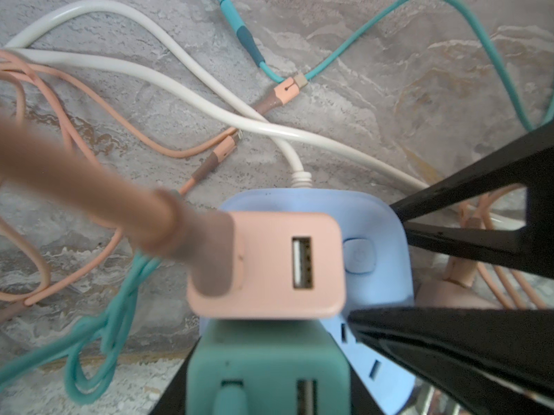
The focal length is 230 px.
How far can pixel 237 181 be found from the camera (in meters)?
0.14

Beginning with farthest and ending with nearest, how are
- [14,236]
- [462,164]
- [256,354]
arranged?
[462,164], [14,236], [256,354]

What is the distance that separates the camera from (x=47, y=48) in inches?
5.51

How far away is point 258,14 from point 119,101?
107 millimetres

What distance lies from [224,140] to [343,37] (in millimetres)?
109

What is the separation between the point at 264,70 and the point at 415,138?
0.347 ft

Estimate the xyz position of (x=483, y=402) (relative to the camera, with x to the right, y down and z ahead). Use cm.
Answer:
(6.7, 5.9, 7.8)

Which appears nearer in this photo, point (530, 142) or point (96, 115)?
point (530, 142)

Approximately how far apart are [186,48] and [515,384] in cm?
20.1

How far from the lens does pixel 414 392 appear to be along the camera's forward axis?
0.437 feet

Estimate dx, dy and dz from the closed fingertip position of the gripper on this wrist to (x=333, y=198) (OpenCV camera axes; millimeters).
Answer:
(32, -56, 19)

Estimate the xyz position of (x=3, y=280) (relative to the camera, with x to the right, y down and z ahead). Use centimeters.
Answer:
(-14.9, 3.7, 11.8)

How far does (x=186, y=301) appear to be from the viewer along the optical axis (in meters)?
0.13

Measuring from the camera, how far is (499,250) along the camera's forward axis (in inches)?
4.48

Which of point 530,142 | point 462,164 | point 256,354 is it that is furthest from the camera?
point 462,164

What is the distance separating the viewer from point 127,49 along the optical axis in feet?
0.48

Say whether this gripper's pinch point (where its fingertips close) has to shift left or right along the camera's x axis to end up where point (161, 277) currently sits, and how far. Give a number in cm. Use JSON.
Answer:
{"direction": "left", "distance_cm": 5.9}

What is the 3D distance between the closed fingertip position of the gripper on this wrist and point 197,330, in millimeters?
51

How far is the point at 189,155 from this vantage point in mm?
139

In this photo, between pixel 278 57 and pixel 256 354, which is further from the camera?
pixel 278 57

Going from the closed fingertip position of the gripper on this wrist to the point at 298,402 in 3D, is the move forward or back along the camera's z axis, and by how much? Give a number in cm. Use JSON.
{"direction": "back", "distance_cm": 3.7}

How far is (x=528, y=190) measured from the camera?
98mm

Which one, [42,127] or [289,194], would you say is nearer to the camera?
[289,194]

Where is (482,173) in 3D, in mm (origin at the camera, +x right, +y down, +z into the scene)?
(84, -13, 101)

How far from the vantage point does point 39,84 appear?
133 mm

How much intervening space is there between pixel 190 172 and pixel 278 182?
0.05 m
